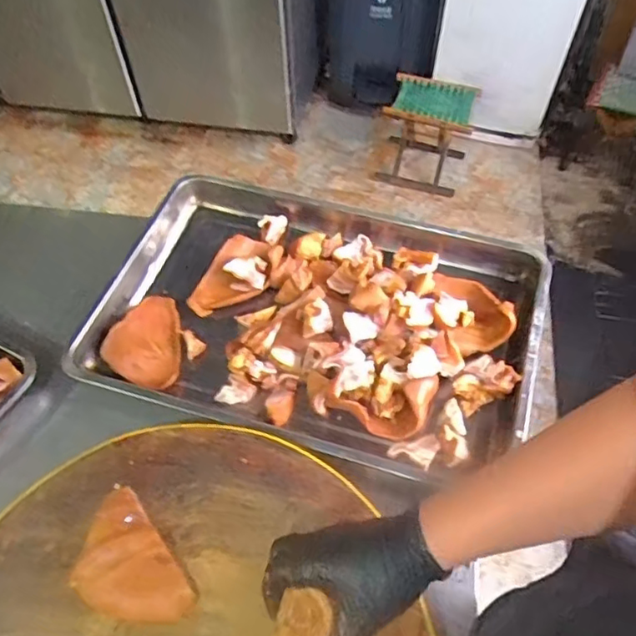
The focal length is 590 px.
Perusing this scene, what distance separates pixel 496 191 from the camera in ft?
7.468

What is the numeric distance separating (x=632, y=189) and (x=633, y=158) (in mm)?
166

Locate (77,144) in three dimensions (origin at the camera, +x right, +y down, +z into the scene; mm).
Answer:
(-929, -668, 2257)

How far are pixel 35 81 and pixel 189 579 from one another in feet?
7.107

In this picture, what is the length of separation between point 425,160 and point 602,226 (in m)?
0.722

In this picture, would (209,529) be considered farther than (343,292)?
No

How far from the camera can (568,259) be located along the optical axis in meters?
2.091

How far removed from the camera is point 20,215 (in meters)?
0.981

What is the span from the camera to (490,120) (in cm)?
232.6

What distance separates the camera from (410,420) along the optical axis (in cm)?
72.7

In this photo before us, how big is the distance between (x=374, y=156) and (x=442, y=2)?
610 millimetres

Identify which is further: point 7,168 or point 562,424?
point 7,168

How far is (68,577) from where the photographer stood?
57.3cm

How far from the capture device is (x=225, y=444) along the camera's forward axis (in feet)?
2.123

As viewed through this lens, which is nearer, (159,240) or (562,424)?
(562,424)

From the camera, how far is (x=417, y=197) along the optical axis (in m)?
2.272

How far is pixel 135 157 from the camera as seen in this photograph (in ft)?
7.404

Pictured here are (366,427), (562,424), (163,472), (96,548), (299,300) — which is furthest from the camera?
(299,300)

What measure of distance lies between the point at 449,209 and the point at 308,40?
0.780m

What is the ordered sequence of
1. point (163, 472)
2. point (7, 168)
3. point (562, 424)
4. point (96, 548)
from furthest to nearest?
point (7, 168)
point (163, 472)
point (96, 548)
point (562, 424)

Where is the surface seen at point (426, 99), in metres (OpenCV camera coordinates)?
(0.398, -0.797, 2.138)

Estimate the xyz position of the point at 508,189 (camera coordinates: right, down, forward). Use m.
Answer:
(0.739, -0.500, 2.269)

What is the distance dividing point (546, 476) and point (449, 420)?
0.306m
